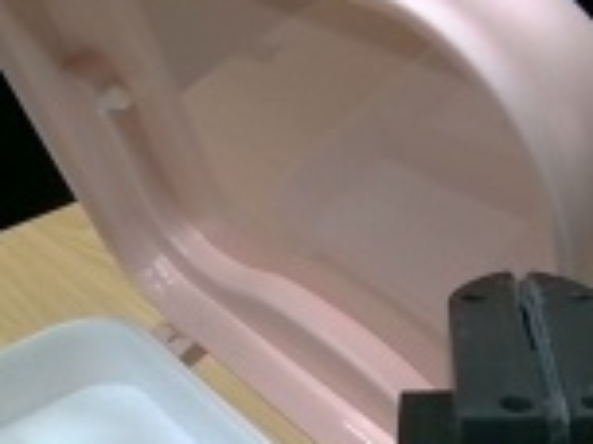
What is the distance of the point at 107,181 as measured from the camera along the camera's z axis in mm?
320

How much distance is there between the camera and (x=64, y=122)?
0.312m

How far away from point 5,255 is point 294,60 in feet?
1.448

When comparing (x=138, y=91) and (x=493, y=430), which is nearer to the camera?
(x=493, y=430)

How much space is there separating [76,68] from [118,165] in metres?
0.036

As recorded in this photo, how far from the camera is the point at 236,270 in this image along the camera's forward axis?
1.000 ft

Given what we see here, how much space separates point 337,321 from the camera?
26.8 cm

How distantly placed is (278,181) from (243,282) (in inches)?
2.04

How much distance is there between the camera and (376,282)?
24.3 cm

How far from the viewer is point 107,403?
312mm

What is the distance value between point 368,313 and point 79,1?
0.426 ft

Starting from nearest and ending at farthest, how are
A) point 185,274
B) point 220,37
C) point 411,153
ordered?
1. point 411,153
2. point 220,37
3. point 185,274

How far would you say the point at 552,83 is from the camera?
0.109 metres

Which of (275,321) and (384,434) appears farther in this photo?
(275,321)

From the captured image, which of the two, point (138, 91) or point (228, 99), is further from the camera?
point (138, 91)

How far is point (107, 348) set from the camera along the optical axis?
1.032 ft

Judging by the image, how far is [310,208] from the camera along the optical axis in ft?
0.832

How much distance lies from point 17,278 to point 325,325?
362mm

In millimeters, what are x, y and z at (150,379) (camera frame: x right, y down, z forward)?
(-49, 56, 307)

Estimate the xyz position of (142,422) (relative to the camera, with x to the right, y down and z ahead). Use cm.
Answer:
(-5.2, 7.0, 30.2)

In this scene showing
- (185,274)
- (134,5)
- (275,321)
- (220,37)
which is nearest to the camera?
(220,37)

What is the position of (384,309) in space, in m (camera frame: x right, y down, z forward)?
(0.026, 0.026, 0.248)

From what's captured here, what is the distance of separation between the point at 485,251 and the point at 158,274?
167 millimetres
